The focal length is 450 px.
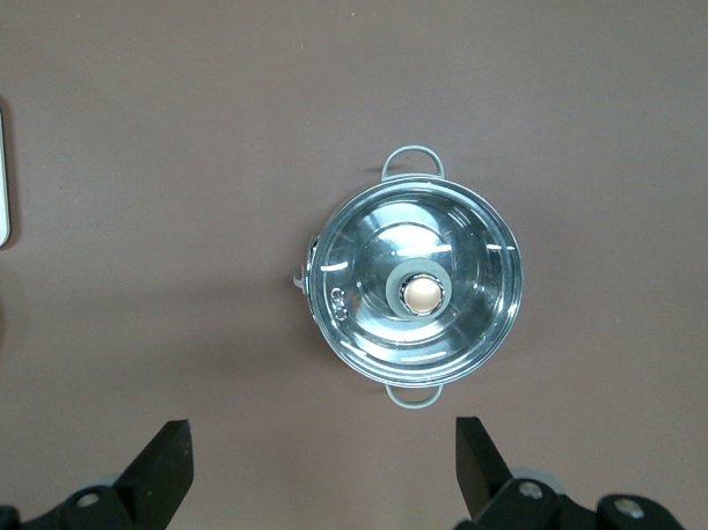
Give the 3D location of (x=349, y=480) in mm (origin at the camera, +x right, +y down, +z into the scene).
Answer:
(-7, 326, 674)

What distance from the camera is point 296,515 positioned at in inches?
26.80

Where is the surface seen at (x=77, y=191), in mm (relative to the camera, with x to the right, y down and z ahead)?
(-390, -104, 625)

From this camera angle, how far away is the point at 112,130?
0.615m

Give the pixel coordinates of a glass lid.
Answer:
[415, 285]

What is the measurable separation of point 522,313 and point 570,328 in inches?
2.95

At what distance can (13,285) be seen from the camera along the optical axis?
2.103ft

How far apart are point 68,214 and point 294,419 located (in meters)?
0.437

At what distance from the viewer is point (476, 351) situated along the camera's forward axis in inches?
20.83

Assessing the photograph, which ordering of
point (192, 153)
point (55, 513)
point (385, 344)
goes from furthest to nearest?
point (192, 153)
point (385, 344)
point (55, 513)

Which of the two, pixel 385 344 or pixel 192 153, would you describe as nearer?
pixel 385 344

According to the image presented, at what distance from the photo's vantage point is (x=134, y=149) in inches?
24.32

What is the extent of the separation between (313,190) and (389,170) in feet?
0.359

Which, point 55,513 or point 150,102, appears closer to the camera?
point 55,513

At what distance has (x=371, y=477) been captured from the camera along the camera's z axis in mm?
673

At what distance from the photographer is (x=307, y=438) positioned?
2.187 feet

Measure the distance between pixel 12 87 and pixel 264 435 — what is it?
0.604 metres

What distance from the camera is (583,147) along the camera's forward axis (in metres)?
0.613
